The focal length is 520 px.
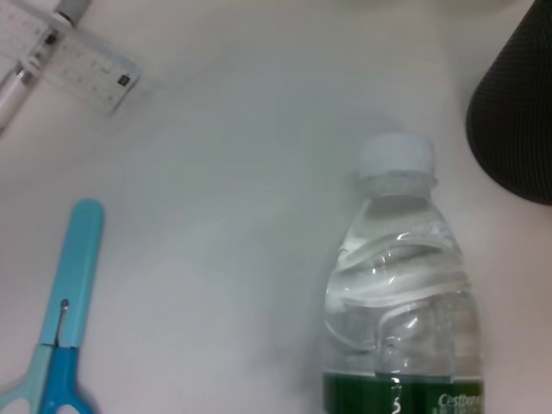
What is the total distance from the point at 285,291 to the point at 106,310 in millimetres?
82

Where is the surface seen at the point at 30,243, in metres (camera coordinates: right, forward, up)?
(-0.120, 0.251, -0.017)

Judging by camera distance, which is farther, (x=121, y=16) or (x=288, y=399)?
(x=121, y=16)

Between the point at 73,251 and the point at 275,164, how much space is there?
10.3cm

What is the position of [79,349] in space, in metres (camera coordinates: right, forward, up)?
(-0.091, 0.236, -0.063)

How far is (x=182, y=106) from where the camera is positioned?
26.6 centimetres

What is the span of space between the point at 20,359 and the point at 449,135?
8.85 inches

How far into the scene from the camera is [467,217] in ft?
0.799

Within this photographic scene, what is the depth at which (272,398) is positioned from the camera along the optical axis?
227 mm

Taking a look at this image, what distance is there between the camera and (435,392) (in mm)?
182

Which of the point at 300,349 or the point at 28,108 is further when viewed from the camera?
the point at 28,108

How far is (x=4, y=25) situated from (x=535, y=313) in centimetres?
29.4

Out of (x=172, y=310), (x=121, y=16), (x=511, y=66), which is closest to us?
(x=511, y=66)

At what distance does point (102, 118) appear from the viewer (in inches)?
10.48

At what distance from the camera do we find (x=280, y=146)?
25.8 cm

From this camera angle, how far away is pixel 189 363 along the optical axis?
233mm

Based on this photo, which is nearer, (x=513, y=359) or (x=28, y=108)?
(x=513, y=359)

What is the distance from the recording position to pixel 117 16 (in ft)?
0.924

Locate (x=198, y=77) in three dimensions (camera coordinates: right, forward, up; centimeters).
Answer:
(-4.3, 27.0, 6.8)

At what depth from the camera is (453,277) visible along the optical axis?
0.208 meters

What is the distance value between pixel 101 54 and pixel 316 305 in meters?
0.161

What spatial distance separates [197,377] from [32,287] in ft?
0.290

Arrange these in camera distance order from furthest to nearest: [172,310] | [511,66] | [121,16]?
[121,16], [172,310], [511,66]
